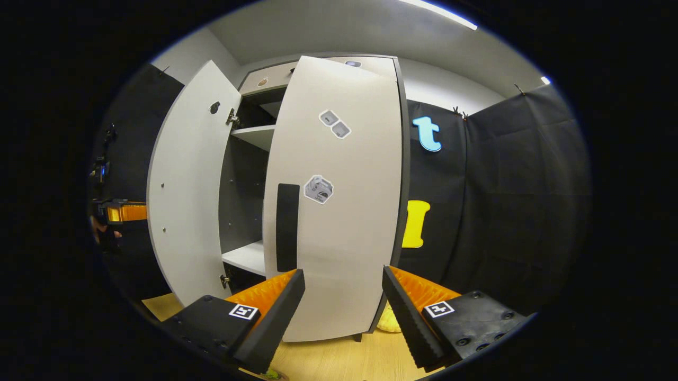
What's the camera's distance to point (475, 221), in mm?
Point (475, 221) sits about 763 mm away.
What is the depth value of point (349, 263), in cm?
Looks like 32.2 cm.
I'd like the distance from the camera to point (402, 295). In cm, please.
It's 8.8 cm away.
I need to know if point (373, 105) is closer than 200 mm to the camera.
no
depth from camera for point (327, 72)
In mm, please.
Its depth is about 320 mm.
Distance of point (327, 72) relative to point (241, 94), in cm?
The distance is about 30.6 cm.
